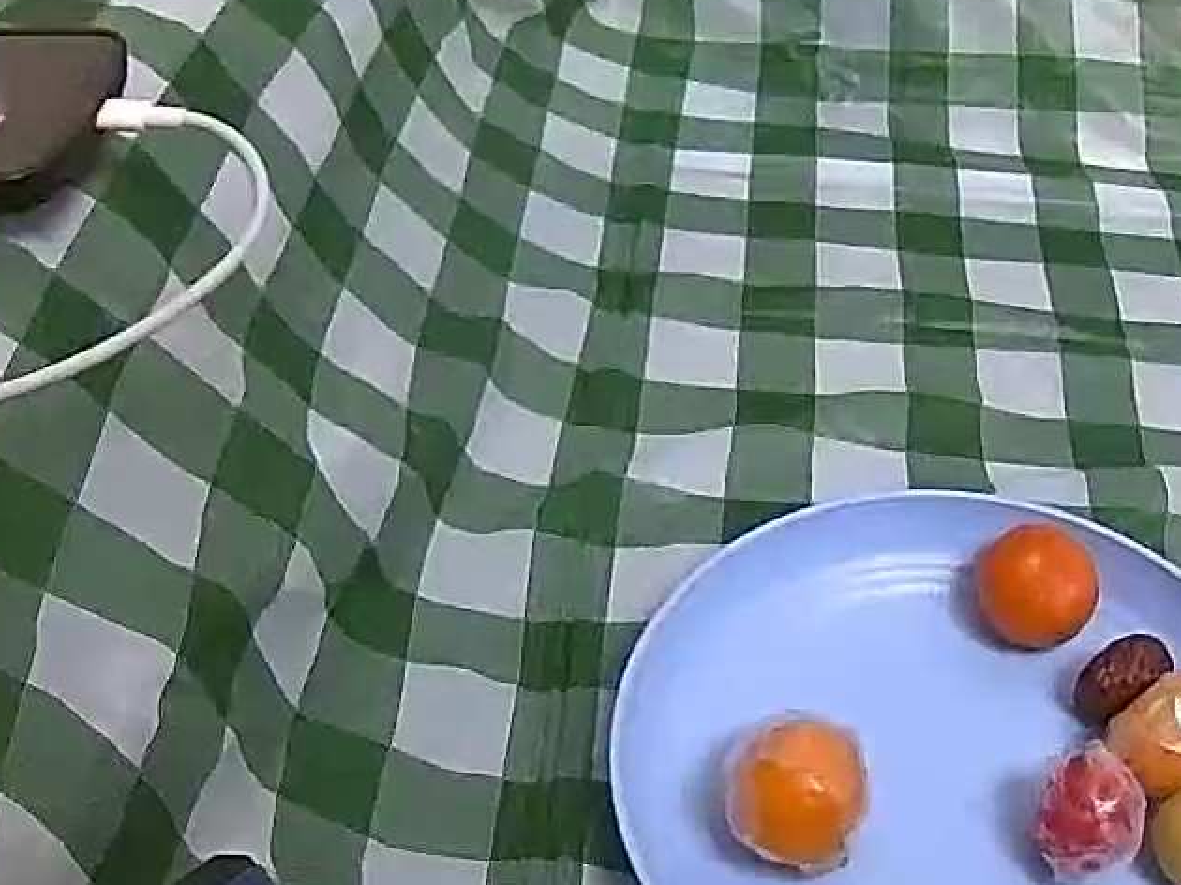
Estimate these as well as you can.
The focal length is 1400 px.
Which direction, right or left as seen in the image, should the wrapped red fruit seen at (1090, 814) be nudged to get it farther from the wrapped orange seen at (797, 790)?
1. right
2. left
1
Turn the photo upside down with a half-turn. Is the wrapped orange seen at (797, 790) then to the left or right of the wrapped red fruit seen at (1090, 814)?
1. left
2. right
2
